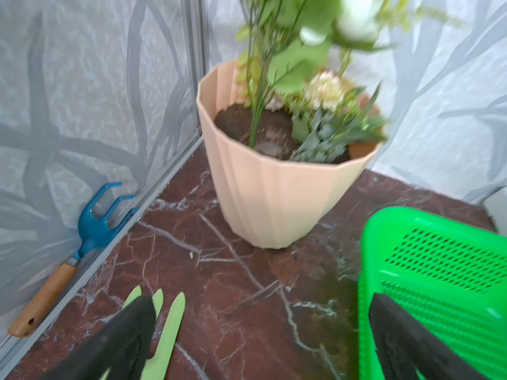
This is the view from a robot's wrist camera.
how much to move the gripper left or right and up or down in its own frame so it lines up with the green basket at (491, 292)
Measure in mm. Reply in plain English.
To line the gripper up with the green basket at (491, 292) in its own frame, it should move 303 mm right and 165 mm down.
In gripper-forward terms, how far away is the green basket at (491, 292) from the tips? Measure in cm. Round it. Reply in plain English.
The along-axis distance from the fingertips to the green basket at (491, 292) works out to 13 cm.
